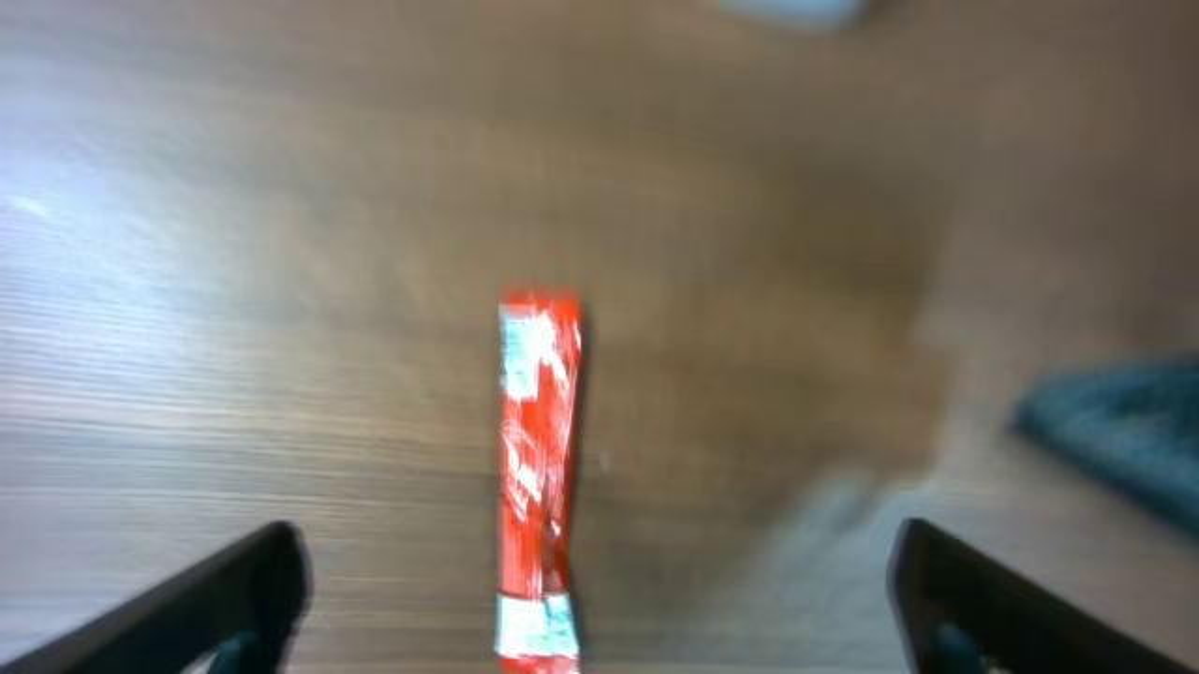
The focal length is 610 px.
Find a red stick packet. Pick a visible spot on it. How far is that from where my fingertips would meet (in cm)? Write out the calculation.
Where the fingertips would meet: at (594, 553), depth ≈ 9.5 cm
Red stick packet: at (538, 317), depth ≈ 25.0 cm
Forward = object depth − fingertip depth = 25.0 − 9.5 = 15.5 cm
Right of the fingertips ≈ -2.5 cm
Down from the fingertips ≈ -4.3 cm
Distance = √(forward² + right² + down²) = √(15.5² + (-2.5)² + (-4.3)²) = 16.3 cm
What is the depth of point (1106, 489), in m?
0.325
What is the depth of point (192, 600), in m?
0.071
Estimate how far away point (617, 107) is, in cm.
26.9
